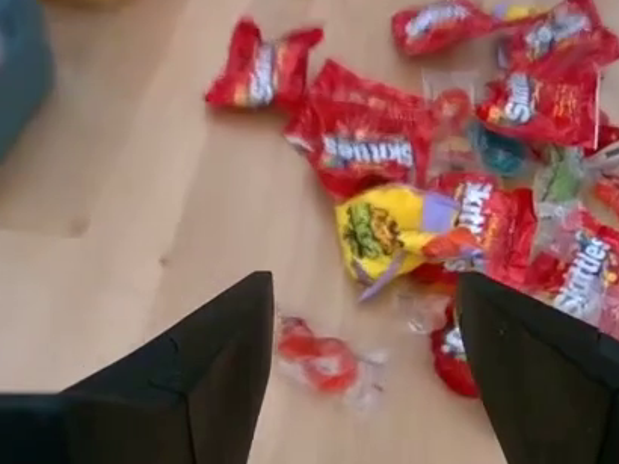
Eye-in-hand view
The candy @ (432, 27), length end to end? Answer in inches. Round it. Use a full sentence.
From one end to the other, the candy @ (432, 27) is roughly 3 in.
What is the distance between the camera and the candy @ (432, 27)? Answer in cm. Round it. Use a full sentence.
Seen from the camera, the candy @ (432, 27) lies at a depth of 35 cm.
